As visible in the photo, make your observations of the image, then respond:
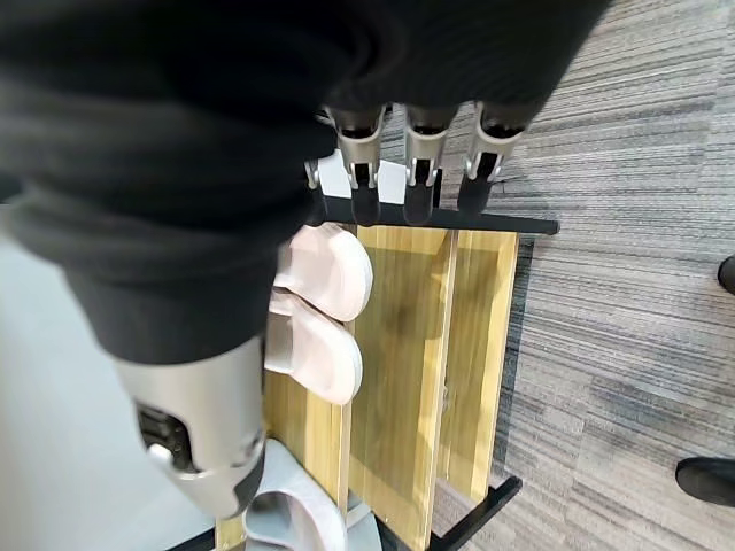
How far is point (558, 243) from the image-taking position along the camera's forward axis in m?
0.625

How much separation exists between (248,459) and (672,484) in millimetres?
726

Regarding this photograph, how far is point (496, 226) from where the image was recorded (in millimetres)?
504

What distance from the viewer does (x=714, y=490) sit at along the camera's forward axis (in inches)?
18.23

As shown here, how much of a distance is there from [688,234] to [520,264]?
239 millimetres

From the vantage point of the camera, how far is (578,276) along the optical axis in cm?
60.7

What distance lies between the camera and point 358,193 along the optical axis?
0.158m

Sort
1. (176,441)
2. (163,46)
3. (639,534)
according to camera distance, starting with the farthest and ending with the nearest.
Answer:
1. (639,534)
2. (176,441)
3. (163,46)

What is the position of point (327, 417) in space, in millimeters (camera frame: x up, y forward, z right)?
(-147, 423, -30)

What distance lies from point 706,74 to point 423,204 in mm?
575

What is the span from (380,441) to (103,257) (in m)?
0.623

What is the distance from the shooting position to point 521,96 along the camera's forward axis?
0.067m

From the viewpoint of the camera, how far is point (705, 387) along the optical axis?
0.495m

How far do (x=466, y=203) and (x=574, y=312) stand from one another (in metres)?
0.561

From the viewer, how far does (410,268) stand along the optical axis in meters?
0.516

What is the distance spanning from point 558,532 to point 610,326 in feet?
1.319

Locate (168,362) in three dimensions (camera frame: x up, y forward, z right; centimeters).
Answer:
(-1.0, 5.2, -2.7)

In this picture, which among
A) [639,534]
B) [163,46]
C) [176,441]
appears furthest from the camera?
[639,534]

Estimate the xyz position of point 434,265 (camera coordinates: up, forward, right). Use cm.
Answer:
(3.8, 49.2, 11.2)

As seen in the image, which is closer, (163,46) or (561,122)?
(163,46)

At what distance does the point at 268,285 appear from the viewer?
61 millimetres

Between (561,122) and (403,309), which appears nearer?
(403,309)
